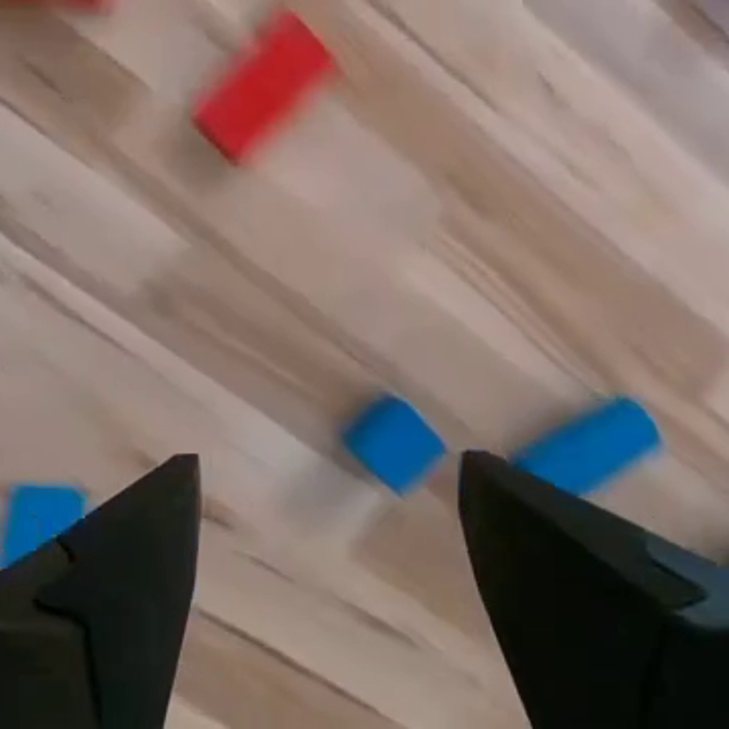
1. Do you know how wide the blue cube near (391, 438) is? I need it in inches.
~1.5 inches.
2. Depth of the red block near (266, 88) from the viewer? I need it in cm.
~27.1 centimeters.
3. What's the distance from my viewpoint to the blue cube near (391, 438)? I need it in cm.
~29.1 centimeters.
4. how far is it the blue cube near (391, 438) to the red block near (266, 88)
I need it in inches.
~6.2 inches.
